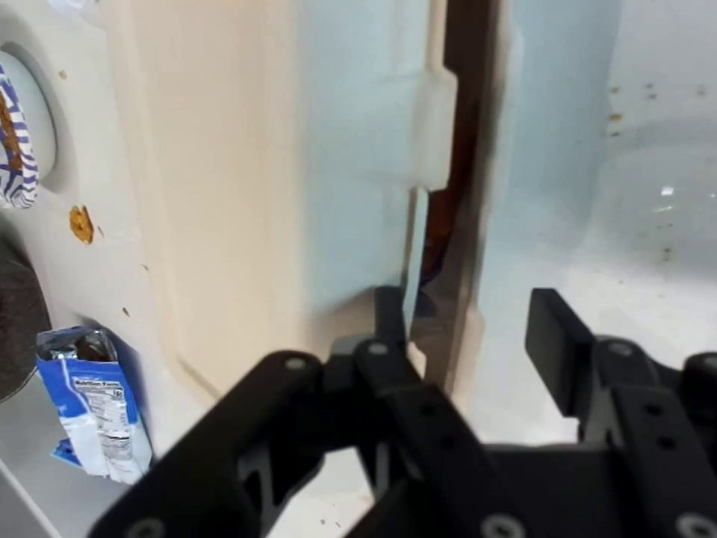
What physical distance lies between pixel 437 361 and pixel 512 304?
43mm

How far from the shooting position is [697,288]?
17.5 cm

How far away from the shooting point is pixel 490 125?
0.669 feet

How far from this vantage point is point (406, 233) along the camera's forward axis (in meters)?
0.169

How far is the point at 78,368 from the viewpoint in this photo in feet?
1.700

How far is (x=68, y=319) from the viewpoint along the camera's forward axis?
2.071 ft

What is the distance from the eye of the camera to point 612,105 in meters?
0.174

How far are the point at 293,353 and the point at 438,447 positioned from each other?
44 millimetres

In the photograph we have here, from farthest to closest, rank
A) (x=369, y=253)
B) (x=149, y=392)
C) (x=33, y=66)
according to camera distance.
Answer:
(x=149, y=392) → (x=33, y=66) → (x=369, y=253)

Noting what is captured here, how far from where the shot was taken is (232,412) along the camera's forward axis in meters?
0.102

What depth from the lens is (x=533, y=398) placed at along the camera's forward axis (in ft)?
0.767

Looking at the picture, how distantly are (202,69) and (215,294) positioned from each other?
8.3 cm

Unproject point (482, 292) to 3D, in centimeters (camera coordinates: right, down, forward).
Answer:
(5.3, 1.0, 23.3)

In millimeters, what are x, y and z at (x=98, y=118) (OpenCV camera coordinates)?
(-193, -112, 409)

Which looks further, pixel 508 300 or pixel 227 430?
pixel 508 300

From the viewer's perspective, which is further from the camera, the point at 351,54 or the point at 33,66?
the point at 33,66

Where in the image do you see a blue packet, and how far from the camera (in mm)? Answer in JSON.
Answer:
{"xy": [97, 410], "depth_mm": 542}

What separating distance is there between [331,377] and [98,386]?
18.77 inches
